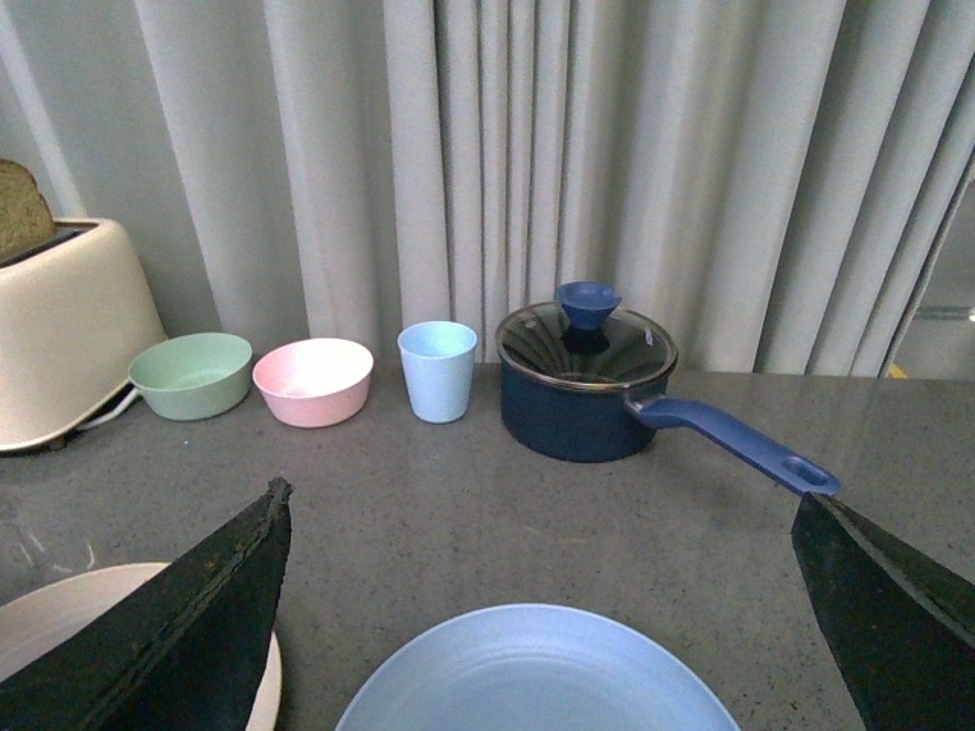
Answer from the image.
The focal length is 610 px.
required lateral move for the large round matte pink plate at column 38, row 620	left
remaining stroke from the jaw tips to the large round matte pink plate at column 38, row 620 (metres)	0.169
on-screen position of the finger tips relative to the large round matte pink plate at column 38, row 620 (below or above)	above
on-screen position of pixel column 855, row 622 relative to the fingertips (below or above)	below
